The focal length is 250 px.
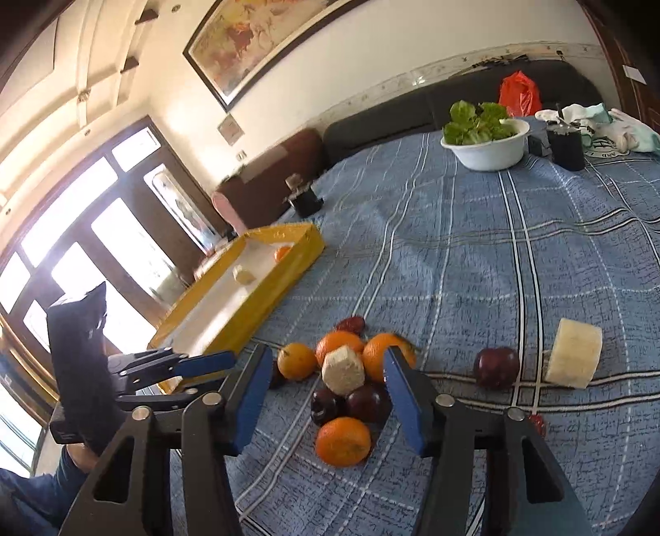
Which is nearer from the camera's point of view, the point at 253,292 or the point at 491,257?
the point at 491,257

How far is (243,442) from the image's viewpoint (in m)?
0.065

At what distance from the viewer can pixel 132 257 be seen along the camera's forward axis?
2.391 metres

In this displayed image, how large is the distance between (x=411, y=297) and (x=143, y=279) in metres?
3.255

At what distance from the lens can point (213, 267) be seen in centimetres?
48.7

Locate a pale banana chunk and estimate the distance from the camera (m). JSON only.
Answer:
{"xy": [342, 370], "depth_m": 0.160}

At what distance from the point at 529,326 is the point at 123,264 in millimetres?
3373

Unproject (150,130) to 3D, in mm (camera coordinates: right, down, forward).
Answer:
(-2408, -2114, 2354)

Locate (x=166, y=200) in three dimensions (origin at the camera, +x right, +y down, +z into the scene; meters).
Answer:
(-2.066, -1.091, 2.666)

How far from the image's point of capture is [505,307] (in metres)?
0.155

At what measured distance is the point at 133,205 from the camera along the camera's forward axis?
234.9 cm

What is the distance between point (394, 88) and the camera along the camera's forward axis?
1.245 meters

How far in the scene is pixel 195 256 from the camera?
300.2cm

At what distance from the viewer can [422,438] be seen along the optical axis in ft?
0.200

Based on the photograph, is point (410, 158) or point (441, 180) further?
point (410, 158)

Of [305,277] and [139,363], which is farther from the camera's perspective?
[305,277]

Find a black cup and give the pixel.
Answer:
[567, 149]

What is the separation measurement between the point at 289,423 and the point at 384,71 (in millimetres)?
1847

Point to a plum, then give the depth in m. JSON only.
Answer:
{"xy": [495, 367], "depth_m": 0.115}

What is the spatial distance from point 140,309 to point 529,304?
3.342 metres

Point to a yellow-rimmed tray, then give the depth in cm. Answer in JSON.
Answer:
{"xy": [289, 268], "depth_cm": 33.8}
